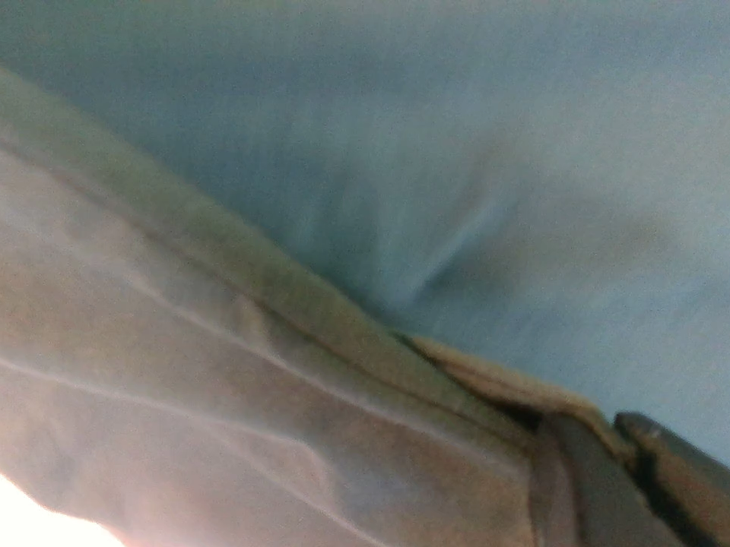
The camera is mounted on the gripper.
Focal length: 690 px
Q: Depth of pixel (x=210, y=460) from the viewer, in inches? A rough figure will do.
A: Maybe 6 inches.
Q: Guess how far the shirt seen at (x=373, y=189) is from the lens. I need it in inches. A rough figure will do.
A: I'd estimate 6 inches.
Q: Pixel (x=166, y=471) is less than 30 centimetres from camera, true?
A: yep
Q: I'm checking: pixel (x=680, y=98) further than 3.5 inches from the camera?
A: yep
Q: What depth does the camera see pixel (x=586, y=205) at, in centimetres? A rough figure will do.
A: Roughly 14 centimetres from the viewpoint.
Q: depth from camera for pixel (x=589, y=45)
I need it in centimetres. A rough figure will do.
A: The camera is 13 centimetres from pixel (x=589, y=45).
